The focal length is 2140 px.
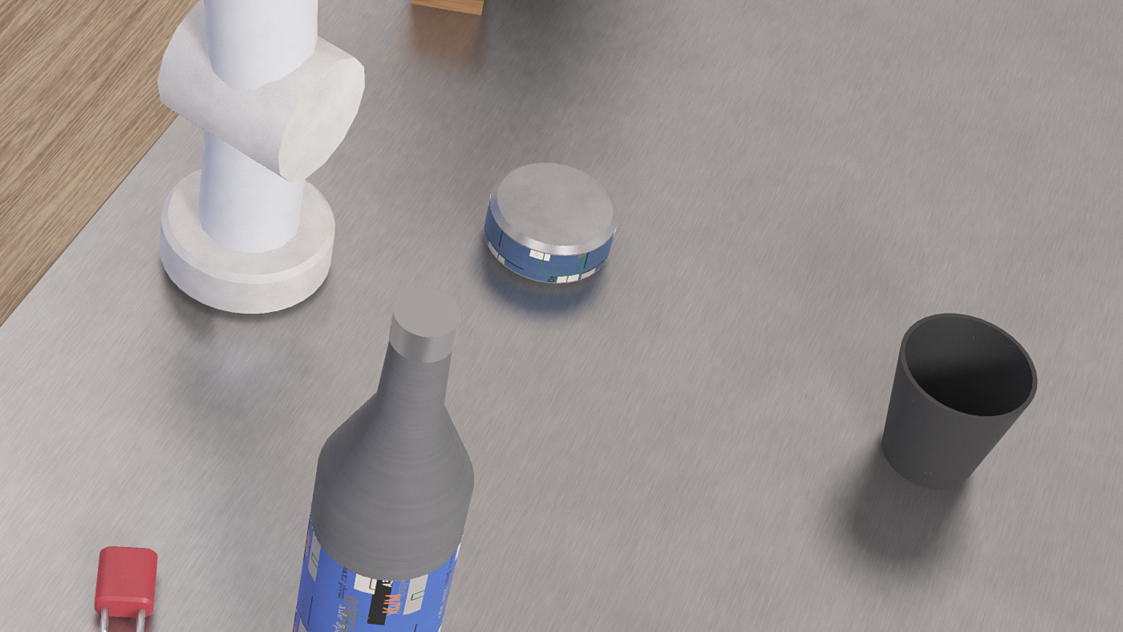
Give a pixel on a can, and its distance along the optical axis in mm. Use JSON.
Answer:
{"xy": [550, 223], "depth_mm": 1383}

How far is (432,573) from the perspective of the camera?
103.9cm

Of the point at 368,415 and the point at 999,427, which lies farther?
the point at 999,427

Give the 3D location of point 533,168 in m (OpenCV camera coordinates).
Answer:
(-0.019, -0.097, 1.415)

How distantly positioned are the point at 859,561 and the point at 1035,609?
0.109 meters

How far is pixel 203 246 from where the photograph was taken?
131.5 cm

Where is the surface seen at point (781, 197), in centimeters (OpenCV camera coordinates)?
(15.4, -8.3, 149.1)

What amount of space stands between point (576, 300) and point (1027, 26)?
508 millimetres

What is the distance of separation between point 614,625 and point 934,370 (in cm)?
27.9

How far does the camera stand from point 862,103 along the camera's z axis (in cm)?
157.7

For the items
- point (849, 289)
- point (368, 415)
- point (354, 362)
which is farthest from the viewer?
point (849, 289)

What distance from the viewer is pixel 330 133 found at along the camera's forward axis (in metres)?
1.268

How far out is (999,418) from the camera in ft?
4.158

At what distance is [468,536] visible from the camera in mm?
1244

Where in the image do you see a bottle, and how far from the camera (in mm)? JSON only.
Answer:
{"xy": [391, 490], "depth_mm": 994}

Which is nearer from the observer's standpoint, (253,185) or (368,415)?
(368,415)

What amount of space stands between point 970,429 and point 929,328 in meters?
0.077

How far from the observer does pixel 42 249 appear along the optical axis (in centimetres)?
242.9

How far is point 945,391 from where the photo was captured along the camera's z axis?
1.356m
